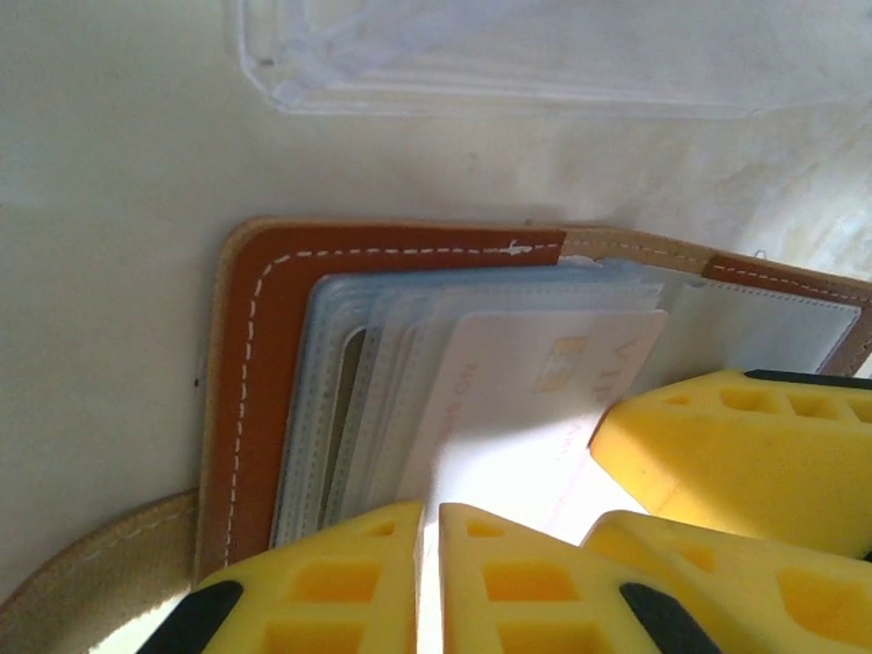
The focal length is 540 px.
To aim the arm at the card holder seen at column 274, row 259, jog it 1.8 centimetres left and 5.2 centimetres up.
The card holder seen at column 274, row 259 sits 6.2 centimetres from the camera.
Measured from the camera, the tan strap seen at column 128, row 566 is 7.5 centimetres away.
